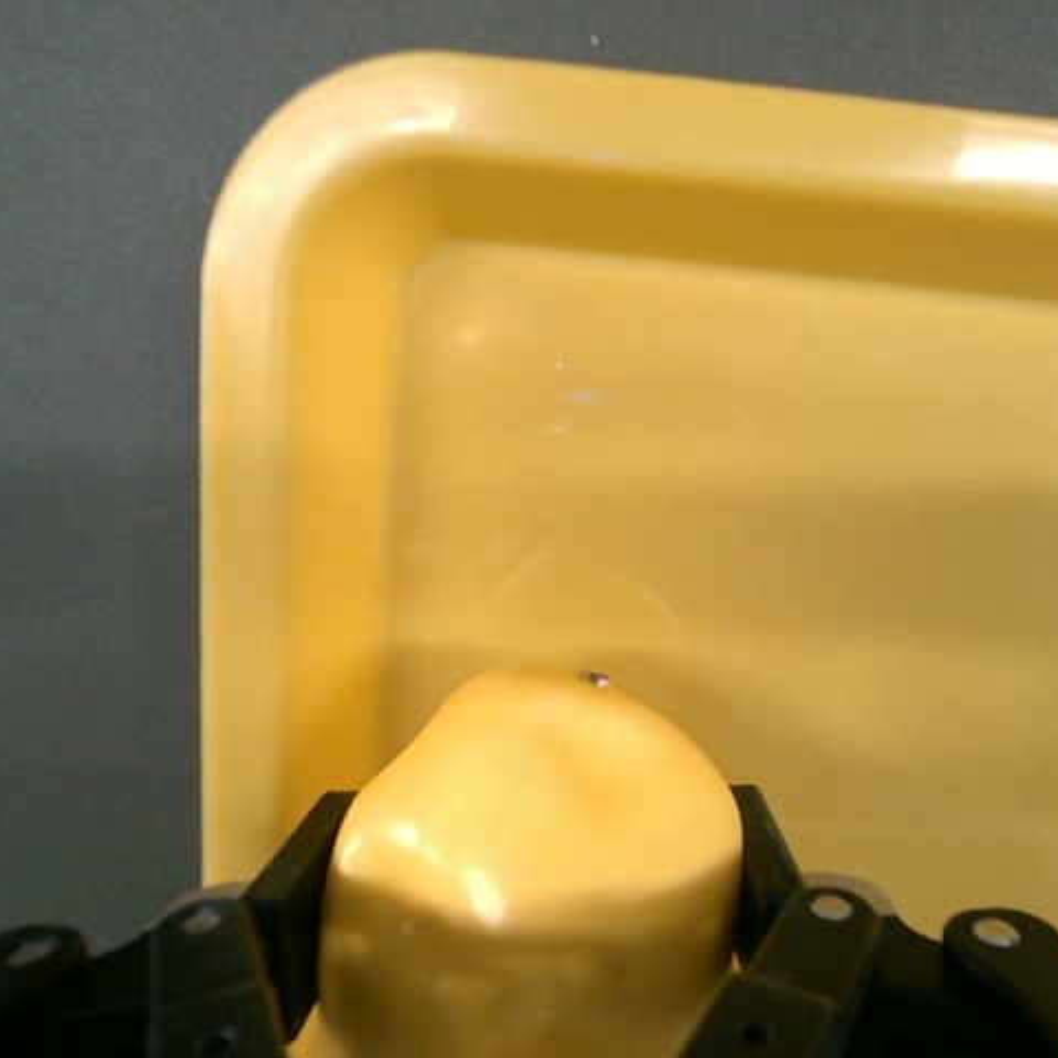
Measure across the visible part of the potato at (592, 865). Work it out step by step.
Physical size ~ 6.0 cm
Edges: (331, 865), (741, 865)
Size in the image = 741 - 331 = 410 px
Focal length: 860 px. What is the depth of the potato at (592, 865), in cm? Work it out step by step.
Depth = focal length * physical size / size in the image = 860 * 6.0 / 410 = 12.6 cm
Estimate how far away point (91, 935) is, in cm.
19.4
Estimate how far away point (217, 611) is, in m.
0.15
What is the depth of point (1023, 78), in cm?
15.5
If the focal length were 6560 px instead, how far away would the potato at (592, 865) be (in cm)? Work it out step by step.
Depth = focal length * physical size / size in the image = 6560 * 6.0 / 410 = 96.0 cm
